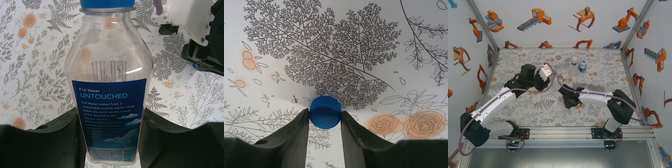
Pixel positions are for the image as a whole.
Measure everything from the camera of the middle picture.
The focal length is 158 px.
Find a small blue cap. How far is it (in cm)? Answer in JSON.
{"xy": [324, 111], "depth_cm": 13.8}
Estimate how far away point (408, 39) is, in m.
0.12
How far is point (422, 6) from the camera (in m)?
0.11
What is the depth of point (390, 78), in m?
0.14
